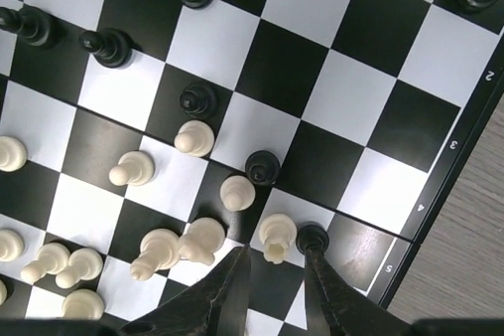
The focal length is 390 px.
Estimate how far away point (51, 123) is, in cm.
17.3
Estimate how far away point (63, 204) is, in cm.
18.3
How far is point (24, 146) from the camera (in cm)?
17.6
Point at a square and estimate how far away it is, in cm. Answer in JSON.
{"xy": [213, 35], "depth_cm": 16.1}
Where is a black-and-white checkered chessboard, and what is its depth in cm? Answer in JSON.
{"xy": [347, 75], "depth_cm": 16.4}
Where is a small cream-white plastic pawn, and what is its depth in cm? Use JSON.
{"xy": [277, 231], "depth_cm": 17.9}
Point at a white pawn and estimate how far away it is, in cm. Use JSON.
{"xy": [6, 153], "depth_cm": 16.8}
